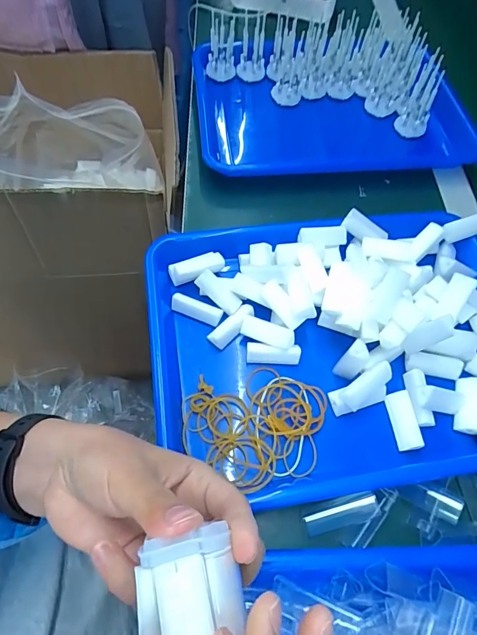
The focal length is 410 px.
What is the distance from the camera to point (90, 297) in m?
0.695

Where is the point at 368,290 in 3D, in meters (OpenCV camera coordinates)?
(0.112, -0.024, 0.352)

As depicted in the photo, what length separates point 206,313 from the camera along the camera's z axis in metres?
0.366

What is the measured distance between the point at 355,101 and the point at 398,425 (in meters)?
0.438

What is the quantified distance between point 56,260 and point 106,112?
22.4 cm

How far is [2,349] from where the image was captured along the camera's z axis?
2.524 feet

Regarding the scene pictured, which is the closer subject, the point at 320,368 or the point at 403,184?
the point at 320,368

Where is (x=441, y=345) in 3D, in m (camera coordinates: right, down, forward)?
(0.179, 0.025, 0.359)

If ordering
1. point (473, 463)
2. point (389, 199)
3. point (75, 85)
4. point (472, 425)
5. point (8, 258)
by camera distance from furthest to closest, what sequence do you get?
point (75, 85) → point (8, 258) → point (389, 199) → point (472, 425) → point (473, 463)

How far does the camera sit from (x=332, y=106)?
1.798 ft

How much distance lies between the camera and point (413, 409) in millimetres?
326

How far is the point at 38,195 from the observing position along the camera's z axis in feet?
1.670

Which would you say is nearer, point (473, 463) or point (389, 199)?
point (473, 463)

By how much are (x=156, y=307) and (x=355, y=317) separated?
18.1 cm

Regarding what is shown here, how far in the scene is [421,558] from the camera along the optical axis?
0.880 ft

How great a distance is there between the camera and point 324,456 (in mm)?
323

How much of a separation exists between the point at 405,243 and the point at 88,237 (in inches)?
16.61

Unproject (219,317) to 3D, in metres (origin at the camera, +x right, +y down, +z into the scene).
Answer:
(-0.017, 0.000, 0.368)

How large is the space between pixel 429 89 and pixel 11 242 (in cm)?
57.9

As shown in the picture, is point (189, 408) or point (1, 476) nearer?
point (1, 476)

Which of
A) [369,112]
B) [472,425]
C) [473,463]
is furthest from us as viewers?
[369,112]

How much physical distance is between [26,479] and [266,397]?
0.596 feet

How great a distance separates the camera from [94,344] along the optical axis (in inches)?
32.06
